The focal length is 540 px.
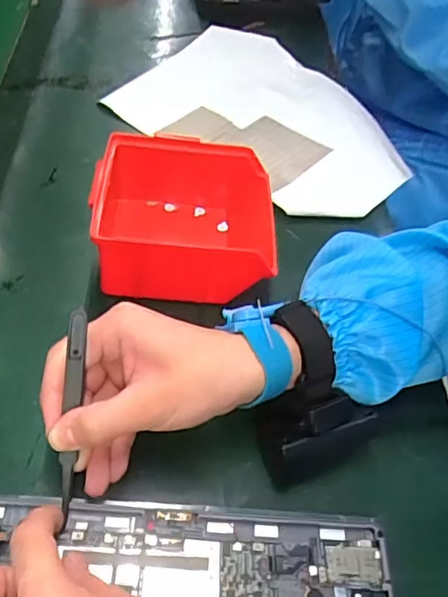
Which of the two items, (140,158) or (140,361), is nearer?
(140,361)

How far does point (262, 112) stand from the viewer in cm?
64.6

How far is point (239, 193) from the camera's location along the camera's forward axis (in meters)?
0.471

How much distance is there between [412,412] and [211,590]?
18.6 centimetres

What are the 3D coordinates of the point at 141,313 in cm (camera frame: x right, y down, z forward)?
(-4.6, 0.8, 29.7)

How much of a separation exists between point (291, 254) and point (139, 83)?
30.0cm

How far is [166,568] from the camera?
27.3 cm

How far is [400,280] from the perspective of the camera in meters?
0.346

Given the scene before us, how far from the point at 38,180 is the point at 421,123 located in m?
0.580

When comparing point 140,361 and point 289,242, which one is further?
point 289,242

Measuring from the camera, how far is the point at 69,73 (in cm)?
60.3

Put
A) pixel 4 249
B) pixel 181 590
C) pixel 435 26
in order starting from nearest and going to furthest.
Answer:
pixel 181 590 → pixel 4 249 → pixel 435 26

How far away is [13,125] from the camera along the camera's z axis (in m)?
0.521

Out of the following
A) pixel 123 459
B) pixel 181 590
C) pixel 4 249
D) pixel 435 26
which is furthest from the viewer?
pixel 435 26

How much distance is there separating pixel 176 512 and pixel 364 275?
188mm

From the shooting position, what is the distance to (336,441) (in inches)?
13.16

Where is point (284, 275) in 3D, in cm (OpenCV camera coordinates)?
(5.2, -2.0, 47.5)

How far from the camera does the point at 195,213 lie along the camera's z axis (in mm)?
484

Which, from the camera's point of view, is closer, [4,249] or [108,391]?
[108,391]

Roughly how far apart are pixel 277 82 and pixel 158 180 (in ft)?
0.870

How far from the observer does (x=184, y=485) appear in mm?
331

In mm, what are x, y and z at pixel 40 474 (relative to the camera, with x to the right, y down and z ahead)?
(-110, 106, 319)

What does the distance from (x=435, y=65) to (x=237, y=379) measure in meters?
0.575
